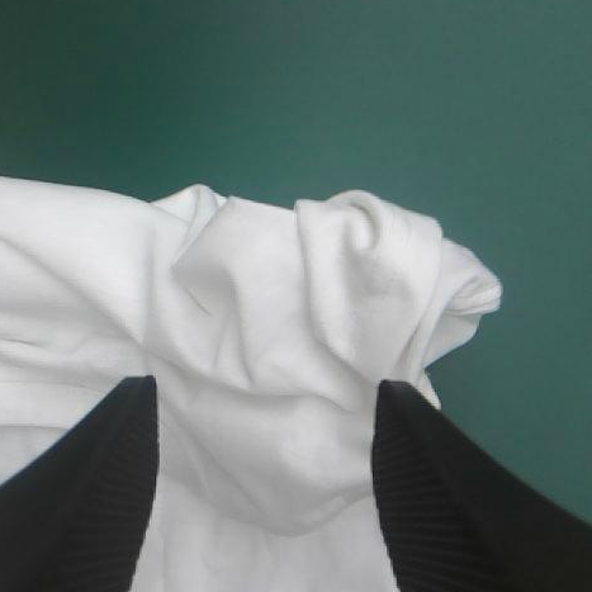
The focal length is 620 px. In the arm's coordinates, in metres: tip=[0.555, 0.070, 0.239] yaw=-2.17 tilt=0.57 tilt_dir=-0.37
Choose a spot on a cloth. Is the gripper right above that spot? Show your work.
Cloth: at (10, 297)
Where the gripper would land: (309, 398)
Error right in the image ≈ -0.123 m
Error up in the image ≈ 0.040 m
Image right, in the arm's axes = (cos(yaw), sin(yaw)) = (cos(-2.17), sin(-2.17)) = (-0.564, -0.826)
Image up, in the arm's axes = (-sin(yaw), cos(yaw)) = (0.826, -0.564)
Move = error right × image right + error up × image up = -0.123 × (-0.564, -0.826) + 0.040 × (0.826, -0.564) = (0.102, 0.079) m
Goal = tip + move = (0.555, 0.070) + (0.102, 0.079) = (0.657, 0.149) m
Distance to move = √(0.102² + 0.079²) = 0.129 m
Lined up (within 0.02 m)? 0.129 ≥ 0.02, so no
